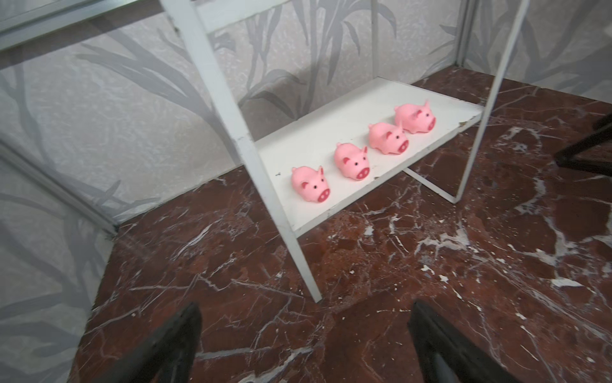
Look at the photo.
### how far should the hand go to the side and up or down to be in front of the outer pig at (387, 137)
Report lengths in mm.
Right 98 mm; up 28 mm.

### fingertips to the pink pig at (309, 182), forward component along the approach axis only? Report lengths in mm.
143 mm.

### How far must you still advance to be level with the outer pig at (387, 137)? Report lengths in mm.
183 mm.

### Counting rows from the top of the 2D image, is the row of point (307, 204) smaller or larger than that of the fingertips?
Smaller.

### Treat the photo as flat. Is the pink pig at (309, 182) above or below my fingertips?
Above.

